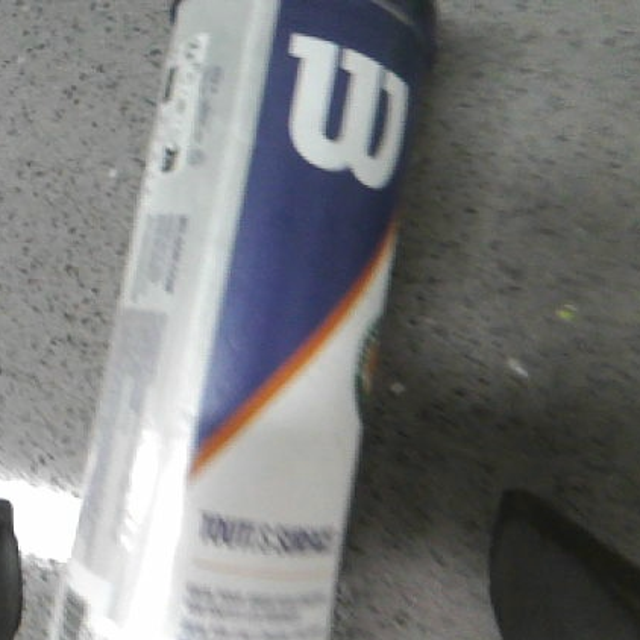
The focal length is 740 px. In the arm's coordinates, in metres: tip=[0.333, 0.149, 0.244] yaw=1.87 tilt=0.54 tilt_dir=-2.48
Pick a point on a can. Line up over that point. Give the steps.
Can: at (191, 622)
Where the gripper would land: (335, 512)
Gap right in the image: about -0.033 m
Gap up in the image: about -0.024 m
Image right, in the arm's axes = (cos(yaw), sin(yaw)) = (cos(1.87), sin(1.87)) = (-0.295, 0.956)
Image up, in the arm's axes = (-sin(yaw), cos(yaw)) = (-0.956, -0.295)
Move = gap right * image right + gap up * image up = -0.033 * (-0.295, 0.956) + (-0.024) * (-0.956, -0.295) = (0.033, -0.024) m
Target = tip + move = (0.333, 0.149) + (0.033, -0.024) = (0.366, 0.125) m
Distance to move = sqrt(0.033^2 + (-0.024)^2) = 0.041 m
Lined up already (within 0.02 m)? 0.041 >= 0.02, so no
